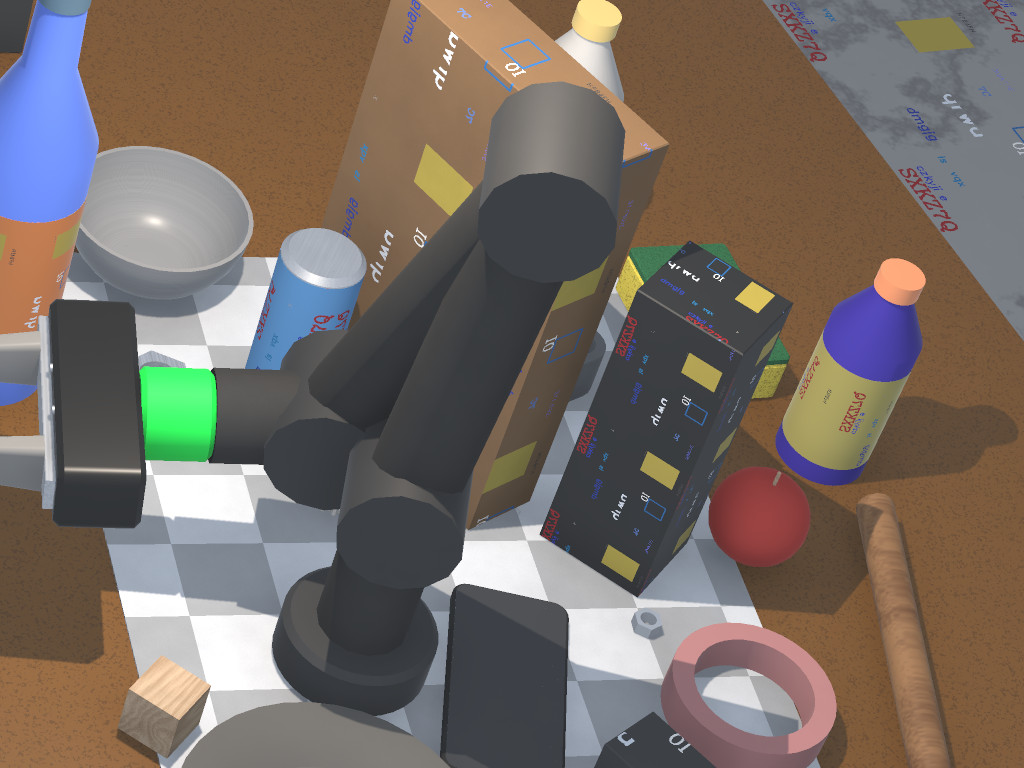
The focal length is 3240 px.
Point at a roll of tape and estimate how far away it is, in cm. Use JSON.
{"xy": [762, 660], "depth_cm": 197.1}
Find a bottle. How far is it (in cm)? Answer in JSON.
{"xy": [854, 378], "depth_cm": 206.3}
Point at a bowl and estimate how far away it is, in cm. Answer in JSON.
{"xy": [161, 222], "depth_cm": 211.7}
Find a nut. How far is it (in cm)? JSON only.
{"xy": [647, 618], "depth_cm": 198.2}
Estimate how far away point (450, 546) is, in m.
1.773
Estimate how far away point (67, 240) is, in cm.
190.0
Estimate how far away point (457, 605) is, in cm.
193.9
